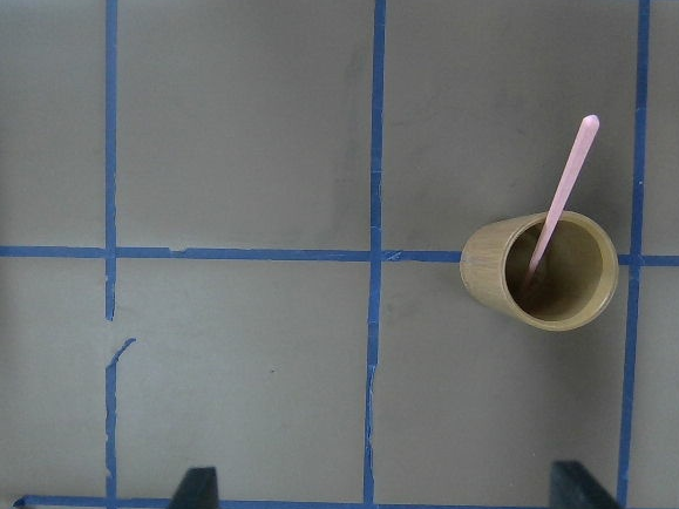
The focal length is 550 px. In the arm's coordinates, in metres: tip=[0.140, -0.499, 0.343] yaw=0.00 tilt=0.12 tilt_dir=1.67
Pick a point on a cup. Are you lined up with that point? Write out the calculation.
Cup: pixel (574, 284)
Where the gripper would land: (359, 343)
Gap right in the picture ≈ 0.167 m
Gap up in the picture ≈ 0.051 m
Picture right, in the arm's axes = (cos(yaw), sin(yaw)) = (cos(0.00), sin(0.00)) = (1.000, 0.000)
Picture up, in the arm's axes = (-sin(yaw), cos(yaw)) = (0.000, 1.000)
Move = gap right × picture right + gap up × picture up = 0.167 × (1.000, 0.000) + 0.051 × (0.000, 1.000) = (0.167, 0.051) m
Goal = tip + move = (0.140, -0.499) + (0.167, 0.051) = (0.307, -0.448) m
Distance to move = √(0.167² + 0.051²) = 0.175 m
Lined up (within 0.02 m)? 0.175 ≥ 0.02, so no
